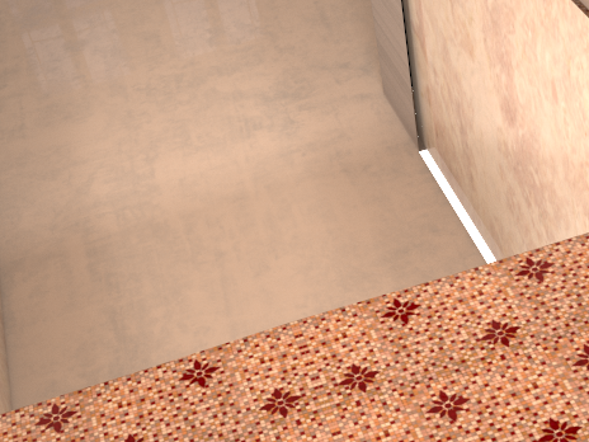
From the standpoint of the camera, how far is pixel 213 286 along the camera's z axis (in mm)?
9312

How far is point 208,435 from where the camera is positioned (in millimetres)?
4058

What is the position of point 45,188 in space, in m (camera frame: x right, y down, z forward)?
(-2.37, -0.29, 10.84)

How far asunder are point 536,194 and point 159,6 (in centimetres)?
701

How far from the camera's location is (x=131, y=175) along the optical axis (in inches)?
424

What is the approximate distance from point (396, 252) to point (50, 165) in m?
3.81

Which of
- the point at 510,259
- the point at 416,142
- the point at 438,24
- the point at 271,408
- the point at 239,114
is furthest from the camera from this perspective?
the point at 239,114

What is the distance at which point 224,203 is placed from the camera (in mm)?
10167

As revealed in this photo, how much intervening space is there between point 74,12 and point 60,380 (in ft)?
20.0

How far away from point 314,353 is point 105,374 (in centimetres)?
474

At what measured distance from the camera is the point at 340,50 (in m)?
11.9

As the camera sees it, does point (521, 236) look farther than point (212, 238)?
No

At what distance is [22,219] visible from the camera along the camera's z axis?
1052 cm

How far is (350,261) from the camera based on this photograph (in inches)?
364

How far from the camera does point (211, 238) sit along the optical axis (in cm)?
982

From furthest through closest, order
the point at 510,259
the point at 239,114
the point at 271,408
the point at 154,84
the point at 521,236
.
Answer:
1. the point at 154,84
2. the point at 239,114
3. the point at 521,236
4. the point at 510,259
5. the point at 271,408

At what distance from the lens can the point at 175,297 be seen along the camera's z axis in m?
9.28

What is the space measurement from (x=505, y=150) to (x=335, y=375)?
408 centimetres

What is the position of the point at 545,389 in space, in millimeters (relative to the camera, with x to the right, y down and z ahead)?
(901, 603, 3948)

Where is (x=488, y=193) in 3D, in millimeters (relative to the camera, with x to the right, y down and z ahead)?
(1497, -208, 8650)

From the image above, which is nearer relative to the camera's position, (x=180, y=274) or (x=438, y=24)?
(x=438, y=24)

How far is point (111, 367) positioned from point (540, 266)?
505 centimetres

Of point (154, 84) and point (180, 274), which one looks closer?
point (180, 274)
